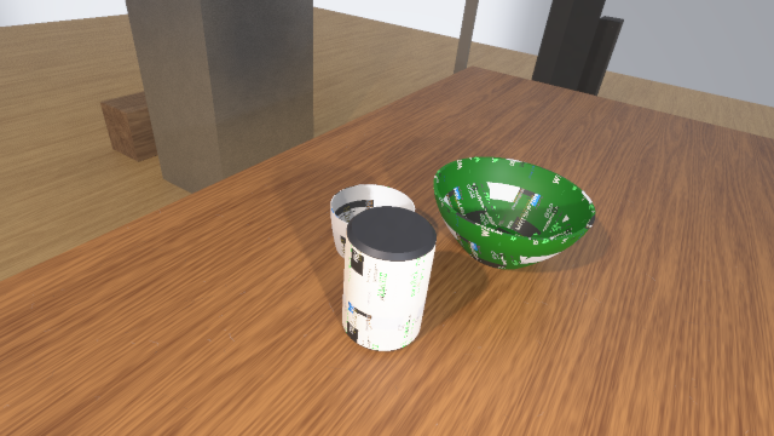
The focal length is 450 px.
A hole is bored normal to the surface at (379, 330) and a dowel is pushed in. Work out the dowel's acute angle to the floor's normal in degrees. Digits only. 90
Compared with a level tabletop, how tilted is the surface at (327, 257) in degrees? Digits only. 0
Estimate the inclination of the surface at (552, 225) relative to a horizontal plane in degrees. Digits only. 54
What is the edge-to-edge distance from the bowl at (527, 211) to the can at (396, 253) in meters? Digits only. 0.068
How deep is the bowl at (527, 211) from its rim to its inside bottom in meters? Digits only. 0.072
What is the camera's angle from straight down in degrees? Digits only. 56
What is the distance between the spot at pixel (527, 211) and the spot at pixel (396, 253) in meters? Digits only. 0.289
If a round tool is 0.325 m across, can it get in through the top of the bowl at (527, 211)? No.
